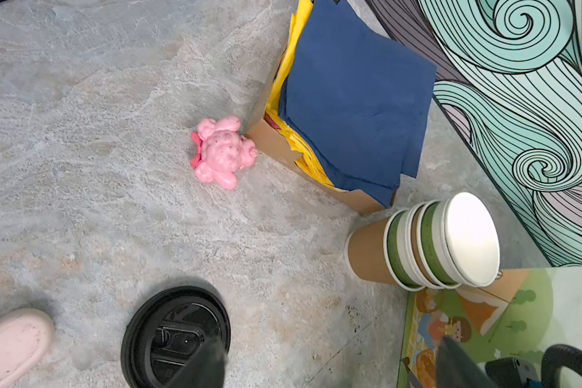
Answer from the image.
(1) Lateral offset direction of the black lid seen at (183, 317) relative to the TCP: left or right?
A) left B) right
Solution: A
(2) What is the depth gap between the gripper fingertips and the black lid seen at (183, 317), along the approach direction only?
A) 27.2 centimeters B) 14.9 centimeters
Solution: B
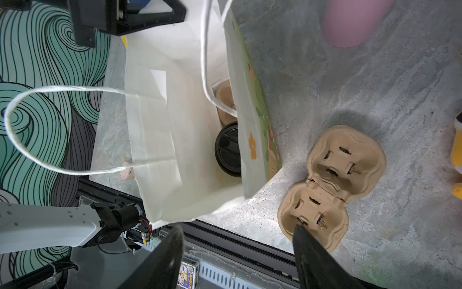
(3) Lateral offset direction of the paper bag seen at (166, 52) relative to the TCP: left or right?
A) right B) left
Solution: B
(4) What is the depth gap between the gripper fingertips and the black lid seen at (227, 152), along the approach direction only?
A) 69.6 centimeters B) 17.1 centimeters C) 8.5 centimeters D) 34.5 centimeters
Solution: B
